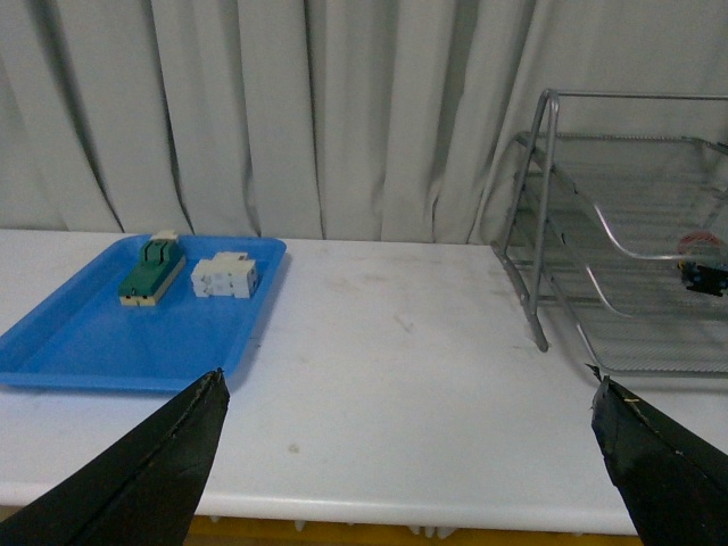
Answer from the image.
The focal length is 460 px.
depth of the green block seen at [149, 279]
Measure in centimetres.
59.4 centimetres.
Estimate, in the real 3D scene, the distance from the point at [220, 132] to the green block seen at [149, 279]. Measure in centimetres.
23.2 centimetres.
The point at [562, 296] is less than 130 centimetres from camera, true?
Yes.
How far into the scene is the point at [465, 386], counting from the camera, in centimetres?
47.5 centimetres.
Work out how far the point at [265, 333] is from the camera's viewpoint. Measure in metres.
0.547 metres.
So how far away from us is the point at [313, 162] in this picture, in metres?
0.678 metres.
